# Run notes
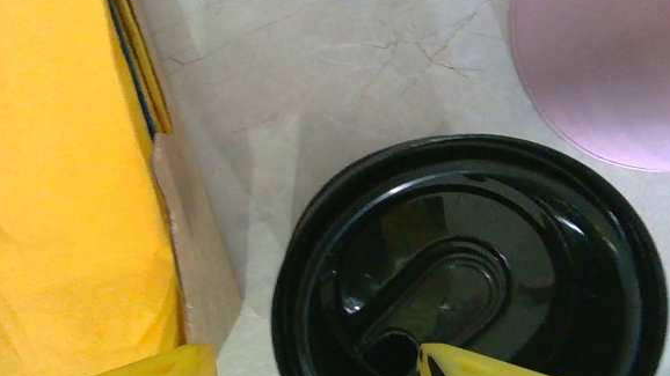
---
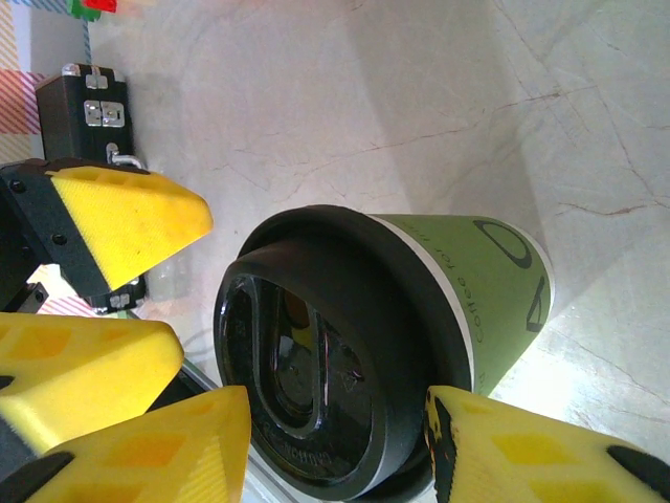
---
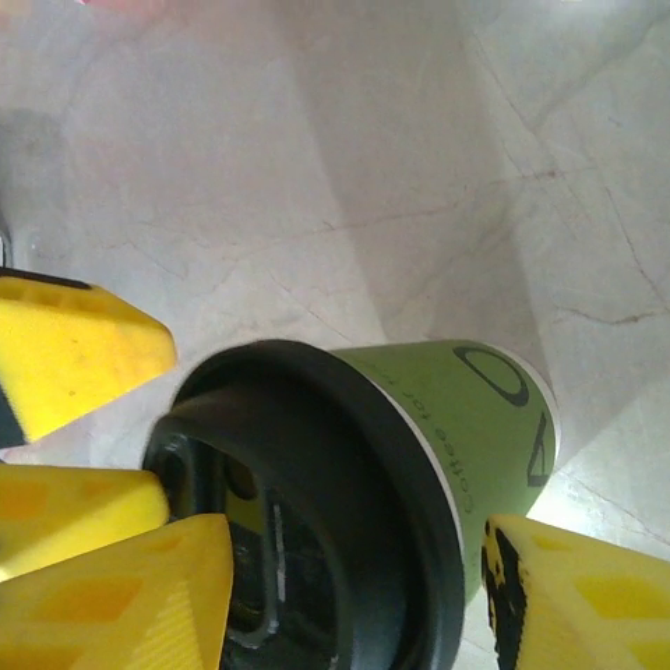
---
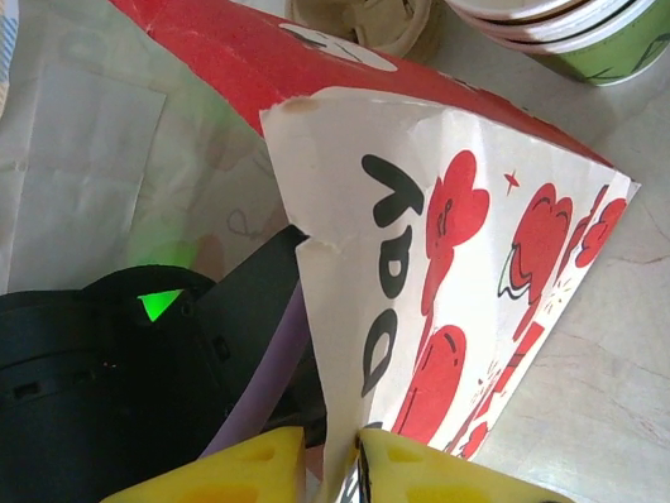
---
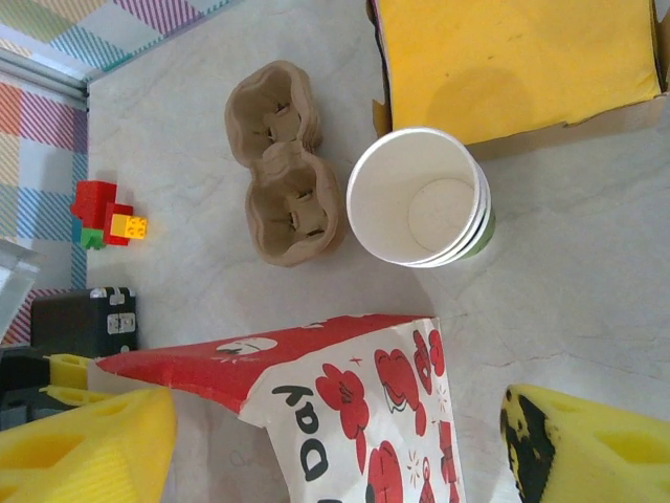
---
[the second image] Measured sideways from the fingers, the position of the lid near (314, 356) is 6 mm left.
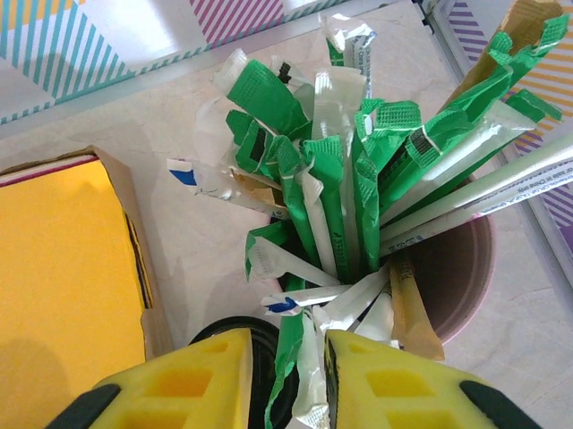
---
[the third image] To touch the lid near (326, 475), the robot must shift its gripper 5 mm left, 8 mm up and 8 mm forward.
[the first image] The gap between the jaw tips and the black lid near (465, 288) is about 51 mm.
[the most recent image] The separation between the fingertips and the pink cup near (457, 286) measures 111 mm.
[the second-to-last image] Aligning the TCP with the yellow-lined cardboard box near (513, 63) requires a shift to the right.
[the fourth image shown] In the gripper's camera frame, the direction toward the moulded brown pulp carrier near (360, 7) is up.
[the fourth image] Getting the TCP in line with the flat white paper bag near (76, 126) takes 85 mm left and 42 mm up.
